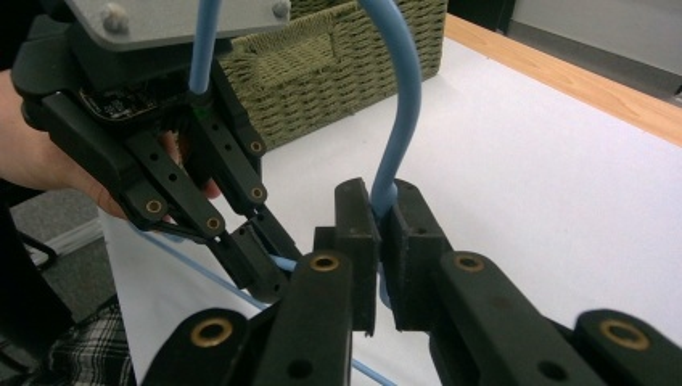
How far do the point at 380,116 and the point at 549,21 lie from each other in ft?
5.285

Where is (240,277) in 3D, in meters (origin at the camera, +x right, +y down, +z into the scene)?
(-0.043, 0.036, 0.150)

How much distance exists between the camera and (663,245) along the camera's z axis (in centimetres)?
27.3

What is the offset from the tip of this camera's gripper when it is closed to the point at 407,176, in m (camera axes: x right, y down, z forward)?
(0.057, -0.023, 0.229)

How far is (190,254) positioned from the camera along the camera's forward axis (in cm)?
30.4

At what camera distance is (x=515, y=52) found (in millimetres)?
501

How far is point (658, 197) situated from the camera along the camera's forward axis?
302 millimetres

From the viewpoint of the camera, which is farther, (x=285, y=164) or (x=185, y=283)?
(x=285, y=164)

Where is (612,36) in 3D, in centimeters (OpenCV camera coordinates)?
(110.1, -63.4, 140.6)

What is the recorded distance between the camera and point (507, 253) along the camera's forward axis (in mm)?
280

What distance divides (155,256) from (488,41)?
0.526 m

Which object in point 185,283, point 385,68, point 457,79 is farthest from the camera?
point 457,79

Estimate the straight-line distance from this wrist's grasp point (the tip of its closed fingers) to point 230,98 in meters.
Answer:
0.089

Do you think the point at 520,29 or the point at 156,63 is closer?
the point at 156,63

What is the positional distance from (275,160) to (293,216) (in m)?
0.079

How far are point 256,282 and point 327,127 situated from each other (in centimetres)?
27.4

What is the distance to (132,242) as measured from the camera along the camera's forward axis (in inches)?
12.47

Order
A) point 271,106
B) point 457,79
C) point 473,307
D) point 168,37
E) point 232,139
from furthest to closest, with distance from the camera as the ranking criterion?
point 457,79
point 271,106
point 232,139
point 168,37
point 473,307

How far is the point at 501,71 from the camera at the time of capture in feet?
1.449

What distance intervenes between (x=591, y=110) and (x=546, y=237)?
19.1cm

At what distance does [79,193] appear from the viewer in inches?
49.51

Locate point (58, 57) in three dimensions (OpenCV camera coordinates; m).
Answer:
(-0.099, -0.048, 0.123)

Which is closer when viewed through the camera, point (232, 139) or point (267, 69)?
point (232, 139)

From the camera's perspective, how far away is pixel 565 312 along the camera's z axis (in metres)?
0.246

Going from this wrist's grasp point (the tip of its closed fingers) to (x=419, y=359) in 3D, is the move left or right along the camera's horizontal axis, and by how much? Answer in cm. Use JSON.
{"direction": "right", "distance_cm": 4.4}

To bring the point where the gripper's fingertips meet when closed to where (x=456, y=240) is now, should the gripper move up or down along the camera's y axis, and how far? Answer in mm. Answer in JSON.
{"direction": "down", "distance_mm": 33}

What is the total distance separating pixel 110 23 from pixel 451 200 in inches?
11.16
